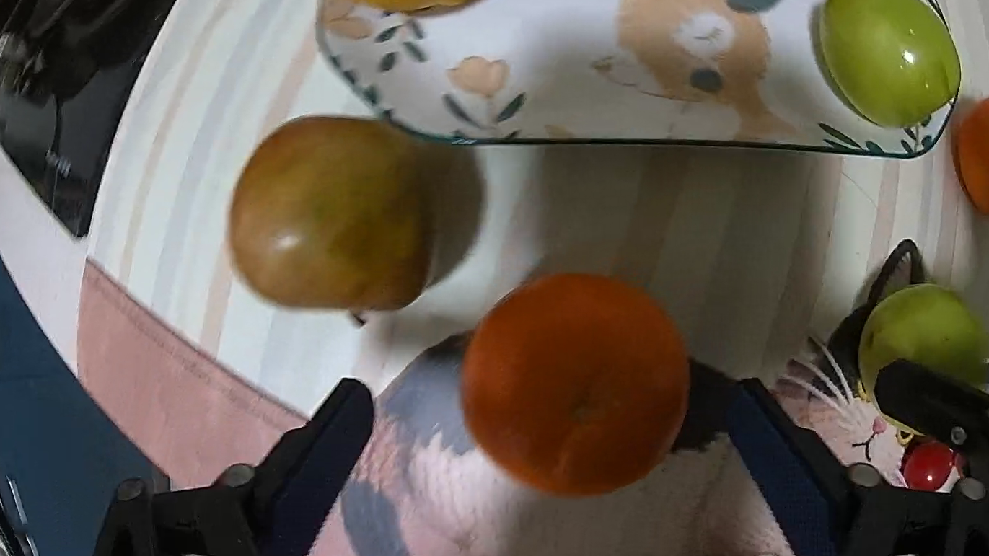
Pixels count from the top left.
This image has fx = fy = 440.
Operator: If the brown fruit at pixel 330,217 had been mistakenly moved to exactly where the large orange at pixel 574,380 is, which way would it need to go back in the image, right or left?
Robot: Left.
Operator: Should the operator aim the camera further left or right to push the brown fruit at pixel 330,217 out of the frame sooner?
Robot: Right.
